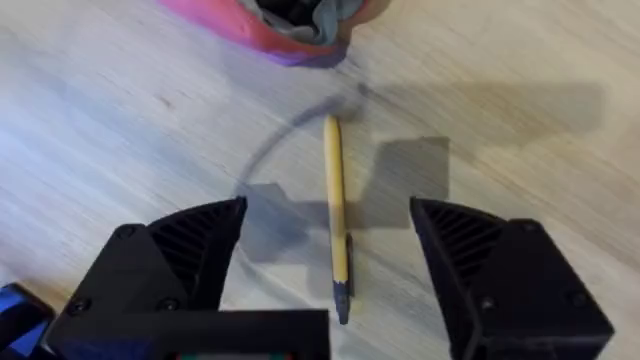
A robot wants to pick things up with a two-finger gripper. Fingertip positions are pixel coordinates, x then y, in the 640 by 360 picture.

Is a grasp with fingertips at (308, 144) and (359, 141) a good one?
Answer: No

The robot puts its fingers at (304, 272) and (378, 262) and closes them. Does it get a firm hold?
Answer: Yes

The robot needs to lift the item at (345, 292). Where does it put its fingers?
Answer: [[314, 224], [362, 223]]

